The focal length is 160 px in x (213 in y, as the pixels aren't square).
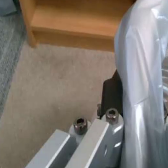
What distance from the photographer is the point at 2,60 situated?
1.708 feet

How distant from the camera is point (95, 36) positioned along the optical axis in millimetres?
483

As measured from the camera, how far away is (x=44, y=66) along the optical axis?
1.670ft

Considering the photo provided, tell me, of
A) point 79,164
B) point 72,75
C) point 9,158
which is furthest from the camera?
point 72,75

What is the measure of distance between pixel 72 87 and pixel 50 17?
17.2 centimetres

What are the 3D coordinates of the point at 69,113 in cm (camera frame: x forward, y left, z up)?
(45.0, 3.8, -6.0)

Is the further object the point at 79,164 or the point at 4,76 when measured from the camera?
the point at 4,76

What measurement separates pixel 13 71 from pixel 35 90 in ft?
0.271

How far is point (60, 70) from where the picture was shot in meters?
0.503

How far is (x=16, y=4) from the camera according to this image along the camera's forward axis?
1.948 ft

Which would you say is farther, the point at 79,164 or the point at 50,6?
the point at 50,6

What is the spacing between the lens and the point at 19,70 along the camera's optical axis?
503 mm

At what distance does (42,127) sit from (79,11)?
11.26 inches

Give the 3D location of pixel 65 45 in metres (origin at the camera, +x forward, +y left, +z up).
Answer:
(0.534, 0.059, 0.096)

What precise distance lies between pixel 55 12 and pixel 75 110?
9.37 inches

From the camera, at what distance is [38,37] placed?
1.713 ft

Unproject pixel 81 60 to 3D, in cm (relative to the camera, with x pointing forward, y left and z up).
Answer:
(52.0, 0.7, 5.7)

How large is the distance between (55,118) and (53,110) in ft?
0.057

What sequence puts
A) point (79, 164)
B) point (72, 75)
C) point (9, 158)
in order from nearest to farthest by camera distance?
point (79, 164) → point (9, 158) → point (72, 75)

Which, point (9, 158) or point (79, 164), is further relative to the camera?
point (9, 158)

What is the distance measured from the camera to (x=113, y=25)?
1.635 feet

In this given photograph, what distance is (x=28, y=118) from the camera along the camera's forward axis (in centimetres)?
44.7

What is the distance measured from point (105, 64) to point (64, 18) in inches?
6.61
